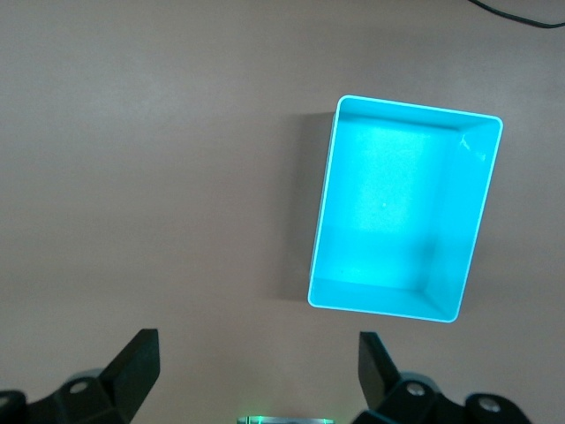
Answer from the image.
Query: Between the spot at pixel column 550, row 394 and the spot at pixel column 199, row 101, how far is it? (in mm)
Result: ~877 mm
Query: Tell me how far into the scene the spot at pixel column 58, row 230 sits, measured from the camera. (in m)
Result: ~0.617 m
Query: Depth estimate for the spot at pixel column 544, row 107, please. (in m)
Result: ~0.584 m
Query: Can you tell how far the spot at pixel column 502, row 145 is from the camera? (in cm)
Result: ~59.5 cm
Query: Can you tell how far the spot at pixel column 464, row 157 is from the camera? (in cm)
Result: ~57.1 cm
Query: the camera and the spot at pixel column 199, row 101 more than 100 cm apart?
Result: no
